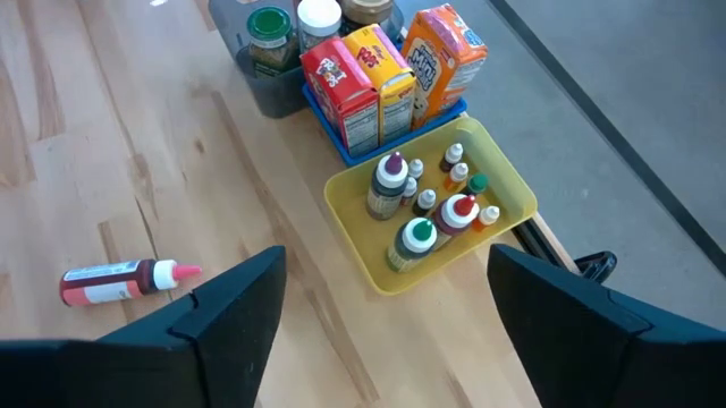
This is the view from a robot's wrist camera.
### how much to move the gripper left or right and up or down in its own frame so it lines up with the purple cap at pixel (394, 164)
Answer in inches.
right by 0.7 in and down by 1.0 in

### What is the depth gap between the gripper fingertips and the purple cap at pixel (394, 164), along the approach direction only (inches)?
approx. 8.5 in

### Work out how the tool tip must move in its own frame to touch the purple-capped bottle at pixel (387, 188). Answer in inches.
right by 0.5 in, down by 2.0 in and forward by 8.8 in

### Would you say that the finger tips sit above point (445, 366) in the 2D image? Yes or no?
yes

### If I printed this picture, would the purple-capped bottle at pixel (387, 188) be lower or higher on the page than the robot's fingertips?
higher

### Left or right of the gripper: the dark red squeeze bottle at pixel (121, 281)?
left

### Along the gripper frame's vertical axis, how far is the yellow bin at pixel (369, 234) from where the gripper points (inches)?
down by 4.7 in

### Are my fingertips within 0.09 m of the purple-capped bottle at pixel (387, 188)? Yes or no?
no

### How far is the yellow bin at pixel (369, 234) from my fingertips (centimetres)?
approx. 30.1 cm

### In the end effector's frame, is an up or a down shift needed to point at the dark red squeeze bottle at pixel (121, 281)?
down

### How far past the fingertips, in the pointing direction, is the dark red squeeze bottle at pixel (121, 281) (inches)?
approx. 7.7 in

